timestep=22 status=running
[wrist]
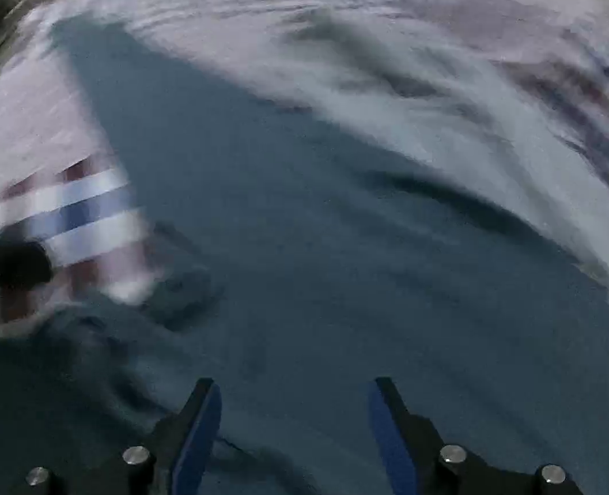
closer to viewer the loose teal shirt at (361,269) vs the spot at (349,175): The loose teal shirt at (361,269)
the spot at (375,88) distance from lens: 30.7 centimetres
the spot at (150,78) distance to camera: 29.0 centimetres
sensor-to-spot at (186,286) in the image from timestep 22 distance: 18.6 centimetres
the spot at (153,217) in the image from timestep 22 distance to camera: 21.0 centimetres
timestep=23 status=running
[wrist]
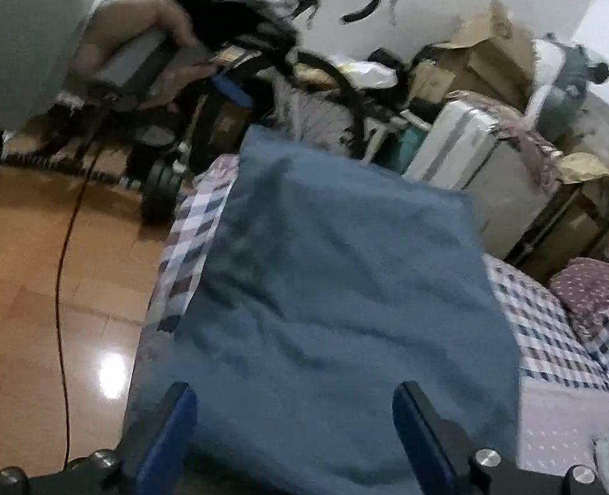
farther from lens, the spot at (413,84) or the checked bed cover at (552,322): The spot at (413,84)
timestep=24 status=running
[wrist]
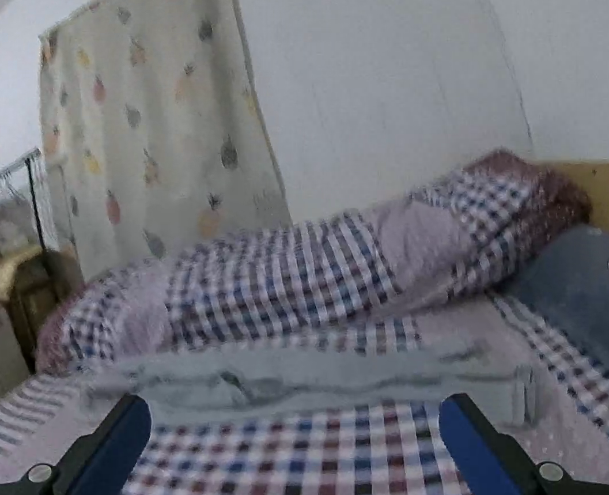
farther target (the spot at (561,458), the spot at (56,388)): The spot at (56,388)
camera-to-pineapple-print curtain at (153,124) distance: 138.6 centimetres
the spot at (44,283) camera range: 137.9 centimetres
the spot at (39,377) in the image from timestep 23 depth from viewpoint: 57.4 centimetres
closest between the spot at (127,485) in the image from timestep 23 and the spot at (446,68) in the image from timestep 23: The spot at (127,485) in the image from timestep 23
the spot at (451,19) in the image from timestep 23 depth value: 131.8 centimetres
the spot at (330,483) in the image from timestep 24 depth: 43.1 centimetres
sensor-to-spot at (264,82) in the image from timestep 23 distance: 112.1 centimetres
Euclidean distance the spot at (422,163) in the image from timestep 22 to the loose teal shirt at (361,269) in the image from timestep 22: 11.8 centimetres
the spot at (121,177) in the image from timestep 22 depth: 22.3 centimetres
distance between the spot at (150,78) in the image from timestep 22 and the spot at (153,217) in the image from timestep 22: 17.4 centimetres
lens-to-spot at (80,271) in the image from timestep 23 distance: 83.6 centimetres
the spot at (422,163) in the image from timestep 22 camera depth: 26.2 centimetres
